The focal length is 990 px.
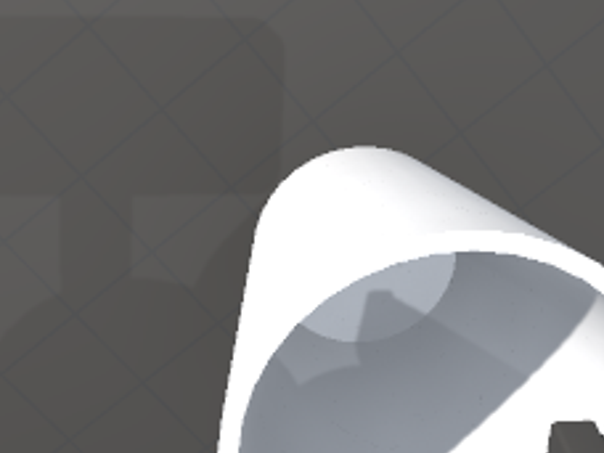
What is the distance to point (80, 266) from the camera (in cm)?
22.5

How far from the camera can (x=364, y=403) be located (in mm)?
213

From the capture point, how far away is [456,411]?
0.20m

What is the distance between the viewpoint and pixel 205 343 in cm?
23.5

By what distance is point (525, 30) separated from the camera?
21.9 centimetres

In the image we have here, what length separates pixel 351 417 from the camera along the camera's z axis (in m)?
0.21
